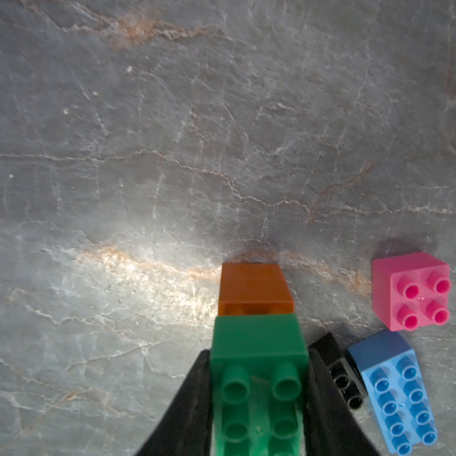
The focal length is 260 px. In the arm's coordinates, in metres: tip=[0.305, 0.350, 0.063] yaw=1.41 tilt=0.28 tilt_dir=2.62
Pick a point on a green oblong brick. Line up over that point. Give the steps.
Green oblong brick: pixel (258, 339)
Going straight down, the gripper lands at: (256, 367)
Gap right in the image: about 0.001 m
Gap up in the image: about 0.015 m
Image right, in the arm's axes = (cos(yaw), sin(yaw)) = (cos(1.41), sin(1.41)) = (0.160, 0.987)
Image up, in the arm's axes = (-sin(yaw), cos(yaw)) = (-0.987, 0.160)
Move = gap right * image right + gap up * image up = 0.001 * (0.160, 0.987) + 0.015 * (-0.987, 0.160) = (-0.015, 0.003) m
Goal = tip + move = (0.305, 0.350) + (-0.015, 0.003) = (0.290, 0.353) m
Distance to move = sqrt((-0.015)^2 + 0.003^2) = 0.015 m
Lined up before moving (within 0.02 m)? 0.015 < 0.02, so yes
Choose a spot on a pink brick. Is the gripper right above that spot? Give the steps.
Pink brick: pixel (410, 291)
Going straight down, the gripper lands at: (256, 367)
Gap right in the image: about 0.081 m
Gap up in the image: about 0.010 m
Image right, in the arm's axes = (cos(yaw), sin(yaw)) = (cos(1.41), sin(1.41)) = (0.160, 0.987)
Image up, in the arm's axes = (-sin(yaw), cos(yaw)) = (-0.987, 0.160)
Move = gap right * image right + gap up * image up = 0.081 * (0.160, 0.987) + 0.010 * (-0.987, 0.160) = (0.003, 0.082) m
Goal = tip + move = (0.305, 0.350) + (0.003, 0.082) = (0.308, 0.432) m
Distance to move = sqrt(0.003^2 + 0.082^2) = 0.082 m
Lined up (within 0.02 m)? 0.082 >= 0.02, so no
